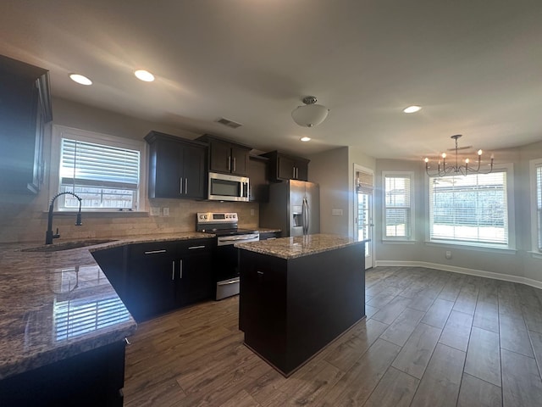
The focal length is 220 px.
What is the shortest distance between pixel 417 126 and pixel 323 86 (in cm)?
184

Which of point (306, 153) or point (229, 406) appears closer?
point (229, 406)

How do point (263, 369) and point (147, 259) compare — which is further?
point (147, 259)

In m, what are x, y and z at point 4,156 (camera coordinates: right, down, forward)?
(-1.98, -0.35, 1.67)

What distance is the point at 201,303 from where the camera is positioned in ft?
9.77

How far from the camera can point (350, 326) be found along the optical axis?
7.87 ft

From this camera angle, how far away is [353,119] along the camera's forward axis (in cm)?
292

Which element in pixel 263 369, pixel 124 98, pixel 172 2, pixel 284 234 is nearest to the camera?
pixel 172 2

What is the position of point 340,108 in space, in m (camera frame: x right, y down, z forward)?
(0.80, -1.11, 2.61)

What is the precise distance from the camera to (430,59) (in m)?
1.77

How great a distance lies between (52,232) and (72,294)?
81.7 inches

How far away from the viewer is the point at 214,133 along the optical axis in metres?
3.50

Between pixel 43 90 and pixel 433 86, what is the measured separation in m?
3.50

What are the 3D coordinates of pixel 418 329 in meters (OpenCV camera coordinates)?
(1.57, 1.34, 2.39)

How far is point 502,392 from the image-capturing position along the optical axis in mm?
1583

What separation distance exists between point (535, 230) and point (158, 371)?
5.80 metres

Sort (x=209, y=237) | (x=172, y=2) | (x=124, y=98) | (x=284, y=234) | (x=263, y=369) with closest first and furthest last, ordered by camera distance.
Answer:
(x=172, y=2)
(x=263, y=369)
(x=124, y=98)
(x=209, y=237)
(x=284, y=234)

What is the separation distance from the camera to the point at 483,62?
179cm

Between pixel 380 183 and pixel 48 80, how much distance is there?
5.47 meters

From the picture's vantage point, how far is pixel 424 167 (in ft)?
16.5

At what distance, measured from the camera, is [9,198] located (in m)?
2.24

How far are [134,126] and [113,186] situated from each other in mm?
844

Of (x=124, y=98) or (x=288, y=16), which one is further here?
(x=124, y=98)
